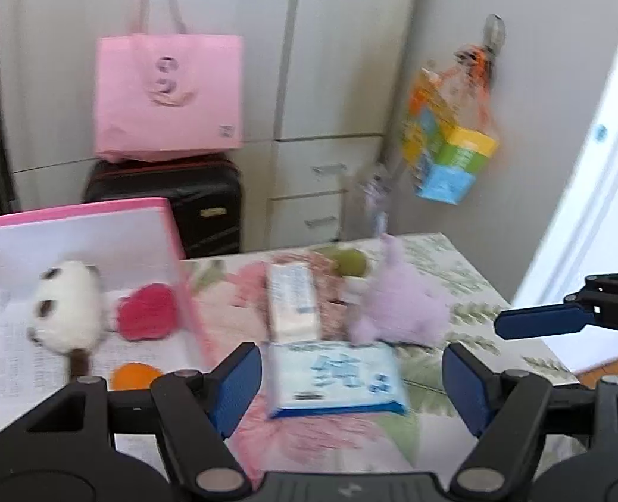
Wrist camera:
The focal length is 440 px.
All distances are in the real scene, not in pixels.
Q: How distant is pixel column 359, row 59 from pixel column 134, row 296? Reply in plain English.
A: Straight-line distance, pixel column 134, row 296 to pixel column 359, row 59: 96.1 cm.
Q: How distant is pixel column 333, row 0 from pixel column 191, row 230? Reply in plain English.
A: Straight-line distance, pixel column 191, row 230 to pixel column 333, row 0: 65.6 cm.
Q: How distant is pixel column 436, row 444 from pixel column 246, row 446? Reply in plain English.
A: Straight-line distance, pixel column 246, row 446 to pixel column 436, row 444: 16.4 cm.
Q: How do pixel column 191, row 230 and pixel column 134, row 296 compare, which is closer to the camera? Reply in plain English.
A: Measured from the camera, the closer of pixel column 191, row 230 and pixel column 134, row 296 is pixel column 134, row 296.
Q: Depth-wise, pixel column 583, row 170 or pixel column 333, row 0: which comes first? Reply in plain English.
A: Measured from the camera, the closer of pixel column 583, row 170 and pixel column 333, row 0 is pixel column 583, row 170.
